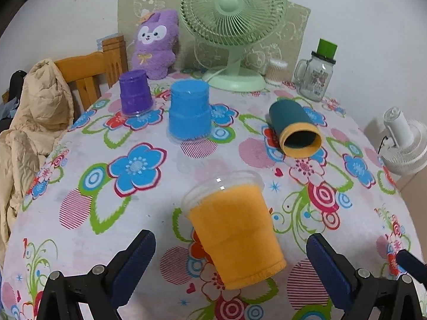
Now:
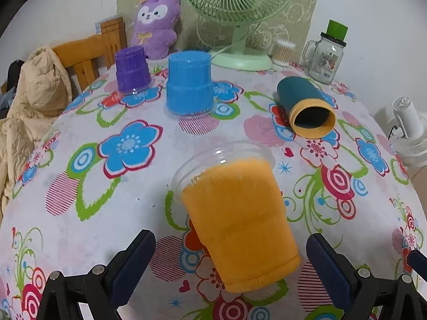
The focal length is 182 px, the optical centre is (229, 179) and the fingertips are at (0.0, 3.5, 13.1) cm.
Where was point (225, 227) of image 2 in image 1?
[224, 239]
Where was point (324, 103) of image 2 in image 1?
[311, 127]
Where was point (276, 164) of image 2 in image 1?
[266, 186]
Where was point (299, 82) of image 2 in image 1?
[289, 106]
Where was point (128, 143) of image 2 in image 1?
[136, 164]
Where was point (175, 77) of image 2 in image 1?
[177, 105]
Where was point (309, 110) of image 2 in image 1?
[297, 133]
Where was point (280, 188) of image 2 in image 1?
[270, 206]
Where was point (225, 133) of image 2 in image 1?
[222, 156]
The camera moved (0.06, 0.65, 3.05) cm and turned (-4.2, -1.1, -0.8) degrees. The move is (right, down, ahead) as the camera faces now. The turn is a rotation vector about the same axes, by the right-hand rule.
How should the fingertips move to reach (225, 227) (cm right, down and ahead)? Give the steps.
In image 1: (224, 239)
Lens distortion: small
Without the rotation = (224, 239) rotated by (4.2, 1.1, 0.8) degrees = (227, 224)
Disparity in y = 224 - 227 = -3 px, too small to triangulate
Depth ~ 9.7 cm
Right of the camera = (x - centre x) * depth / focal length = (225 - 229) * 9.7 / 182 = -0.2 cm
Down from the camera = (y - centre y) * depth / focal length = (227 - 179) * 9.7 / 182 = 2.6 cm
Offset = (right, down, depth) - fingertips = (-0.2, 2.6, 9.7) - (0.0, 3.5, 13.1) = (-0.2, -0.9, -3.4) cm
Would the fingertips close on that exact spot? maybe
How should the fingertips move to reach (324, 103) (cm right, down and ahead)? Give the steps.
In image 1: (311, 127)
Lens distortion: too large to triangulate
Depth ~ 19.5 cm
Right of the camera ~ 12.1 cm
Down from the camera ~ -9.7 cm
Offset = (right, down, depth) - fingertips = (12.1, -9.7, 19.5) - (0.0, 3.5, 13.1) = (12.1, -13.2, 6.4) cm
Would the fingertips close on that exact spot? no
